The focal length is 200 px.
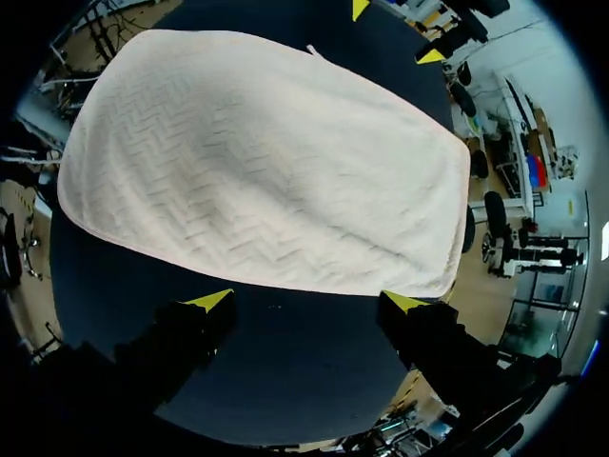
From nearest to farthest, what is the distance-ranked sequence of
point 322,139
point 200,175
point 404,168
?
point 200,175, point 322,139, point 404,168

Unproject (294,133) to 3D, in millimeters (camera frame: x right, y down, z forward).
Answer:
(-17, -110, 222)

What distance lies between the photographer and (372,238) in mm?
246

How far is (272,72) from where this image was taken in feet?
0.70

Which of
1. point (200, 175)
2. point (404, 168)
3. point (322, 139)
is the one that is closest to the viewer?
point (200, 175)

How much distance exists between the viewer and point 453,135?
305mm

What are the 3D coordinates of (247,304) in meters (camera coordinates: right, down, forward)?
(-0.067, 0.086, 0.202)

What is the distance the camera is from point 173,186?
179 mm

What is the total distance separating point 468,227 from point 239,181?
48.38 inches

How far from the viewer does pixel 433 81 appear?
0.32m

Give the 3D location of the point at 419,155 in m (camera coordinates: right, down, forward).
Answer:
(0.181, -0.116, 0.281)

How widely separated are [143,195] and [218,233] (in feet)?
0.34

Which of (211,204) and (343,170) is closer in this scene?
(211,204)

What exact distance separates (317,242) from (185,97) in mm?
251

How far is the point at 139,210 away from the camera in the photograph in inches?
6.47

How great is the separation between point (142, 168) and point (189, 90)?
11.7 centimetres

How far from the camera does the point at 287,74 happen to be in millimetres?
221

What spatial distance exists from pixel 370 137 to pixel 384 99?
9.2 centimetres

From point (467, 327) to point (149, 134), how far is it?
8.682ft

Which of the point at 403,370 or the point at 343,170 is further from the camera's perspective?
the point at 403,370

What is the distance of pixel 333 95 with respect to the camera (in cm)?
24.0

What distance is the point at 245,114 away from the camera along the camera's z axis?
0.20 meters
